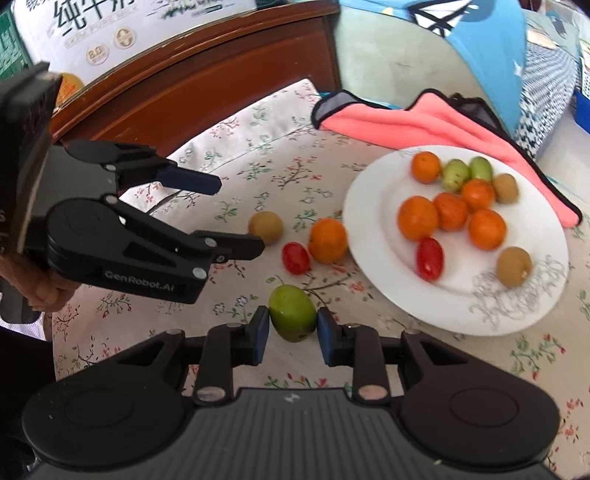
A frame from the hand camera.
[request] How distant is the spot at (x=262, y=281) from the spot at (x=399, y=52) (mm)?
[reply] 367 millimeters
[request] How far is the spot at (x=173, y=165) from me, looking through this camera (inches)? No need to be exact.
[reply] 8 inches
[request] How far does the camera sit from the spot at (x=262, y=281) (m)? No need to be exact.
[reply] 0.21 meters
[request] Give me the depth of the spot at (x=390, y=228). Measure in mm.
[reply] 206 millimeters
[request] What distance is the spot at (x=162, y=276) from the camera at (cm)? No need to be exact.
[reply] 12 centimeters
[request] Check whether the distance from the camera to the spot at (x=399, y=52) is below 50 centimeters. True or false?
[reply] True
